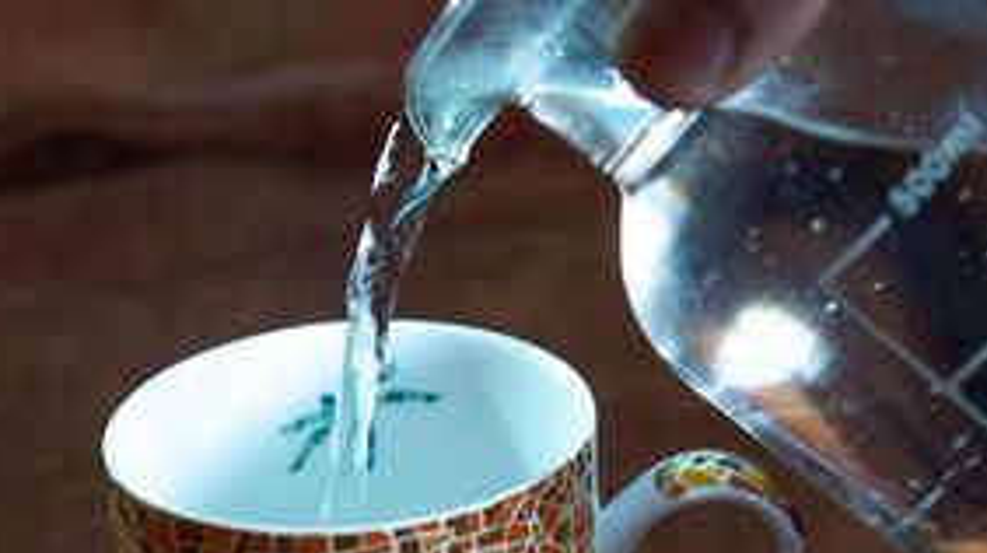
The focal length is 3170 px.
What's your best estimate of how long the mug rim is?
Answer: 76 mm
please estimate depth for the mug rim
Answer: 462 mm
